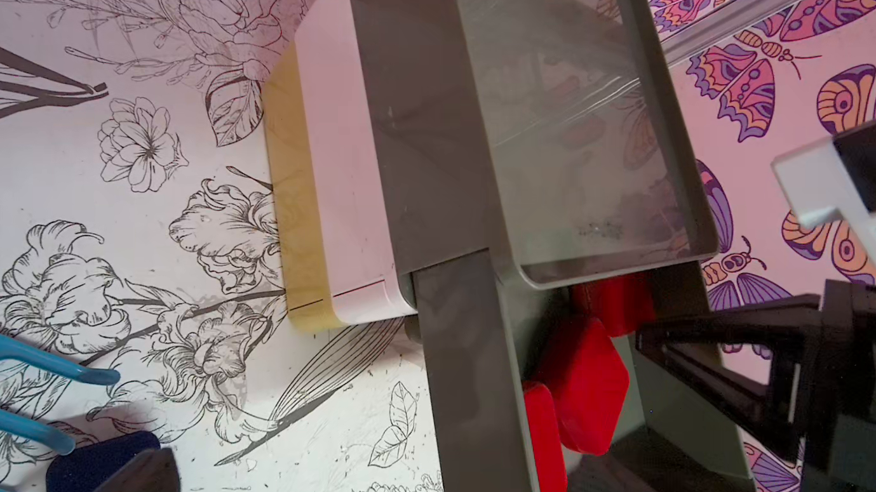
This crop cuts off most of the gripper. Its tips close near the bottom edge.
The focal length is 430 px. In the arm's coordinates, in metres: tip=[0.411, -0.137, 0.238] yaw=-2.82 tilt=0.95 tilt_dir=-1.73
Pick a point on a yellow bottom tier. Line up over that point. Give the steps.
Yellow bottom tier: at (293, 191)
Going straight down, the gripper lands at: (185, 424)
Error right in the picture ≈ 0.046 m
Error up in the picture ≈ 0.149 m
Picture right, in the arm's axes = (cos(yaw), sin(yaw)) = (cos(-2.82), sin(-2.82)) = (-0.949, -0.316)
Picture up, in the arm's axes = (-sin(yaw), cos(yaw)) = (0.316, -0.949)
Move = error right · picture right + error up · picture up = 0.046 · (-0.949, -0.316) + 0.149 · (0.316, -0.949) = (0.003, -0.156) m
Goal = tip + move = (0.411, -0.137) + (0.003, -0.156) = (0.414, -0.293) m
Distance to move = √(0.003² + (-0.156)²) = 0.156 m
Lined up before moving (within 0.02 m)? 0.156 ≥ 0.02, so no
